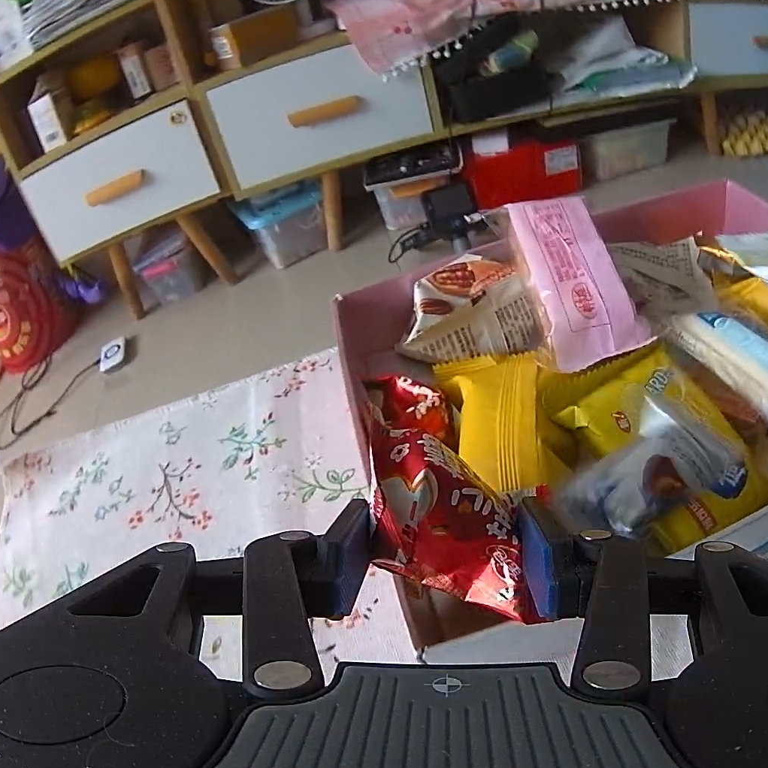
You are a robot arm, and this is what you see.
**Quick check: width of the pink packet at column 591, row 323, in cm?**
3.6

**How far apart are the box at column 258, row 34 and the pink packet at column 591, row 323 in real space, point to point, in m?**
0.861

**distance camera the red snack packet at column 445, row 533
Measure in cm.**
12.7

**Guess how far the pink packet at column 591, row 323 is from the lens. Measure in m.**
0.204

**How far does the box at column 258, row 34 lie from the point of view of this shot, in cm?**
76.2

